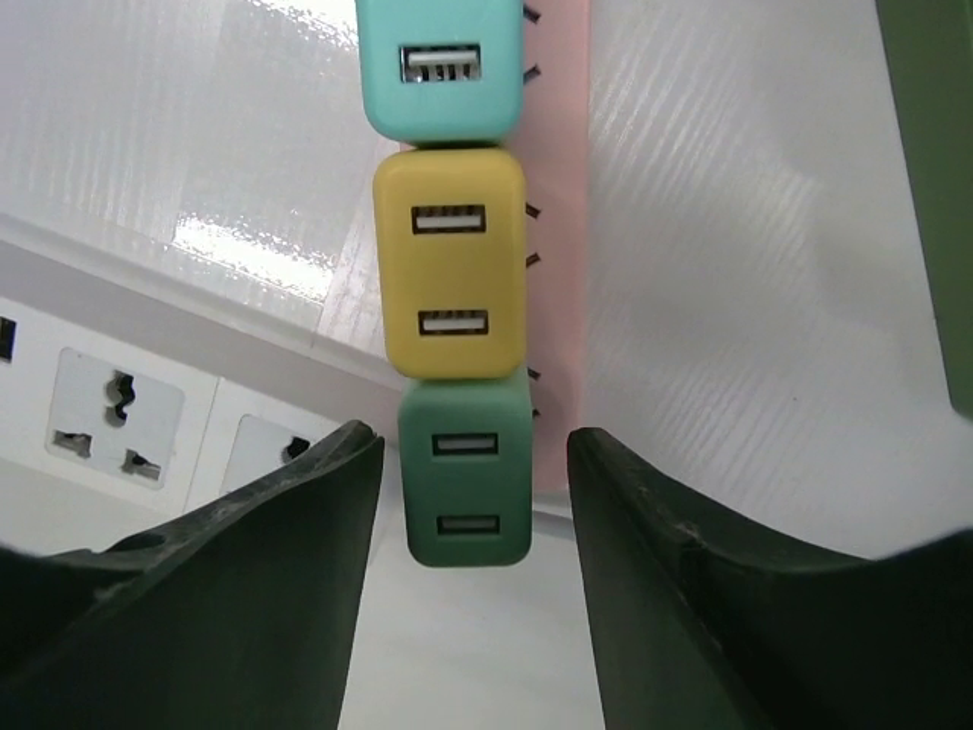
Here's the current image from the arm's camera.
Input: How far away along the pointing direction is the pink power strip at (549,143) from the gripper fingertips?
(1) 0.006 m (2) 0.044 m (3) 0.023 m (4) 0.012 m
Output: 2
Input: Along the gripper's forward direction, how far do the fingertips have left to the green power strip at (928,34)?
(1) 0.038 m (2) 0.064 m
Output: 2
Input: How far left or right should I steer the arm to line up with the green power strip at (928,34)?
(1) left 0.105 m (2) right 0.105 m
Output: 2
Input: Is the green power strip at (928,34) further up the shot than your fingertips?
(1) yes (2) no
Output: 1
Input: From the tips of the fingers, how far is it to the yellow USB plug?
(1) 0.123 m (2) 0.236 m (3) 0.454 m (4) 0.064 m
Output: 4
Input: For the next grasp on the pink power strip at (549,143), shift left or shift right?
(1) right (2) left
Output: 1
